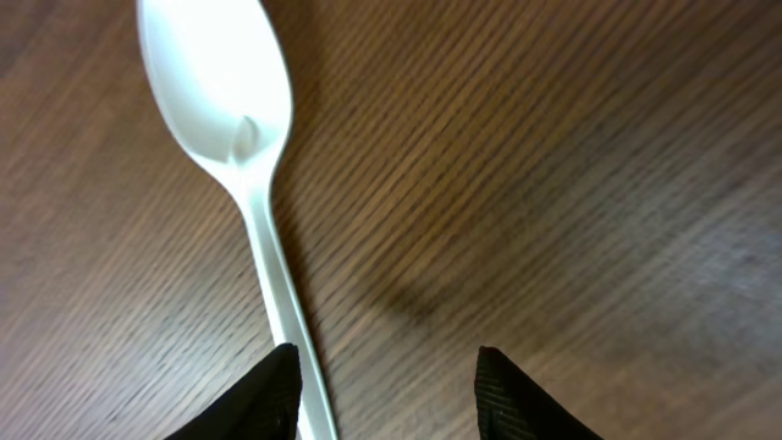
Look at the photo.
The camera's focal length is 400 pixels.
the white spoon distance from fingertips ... 99 mm
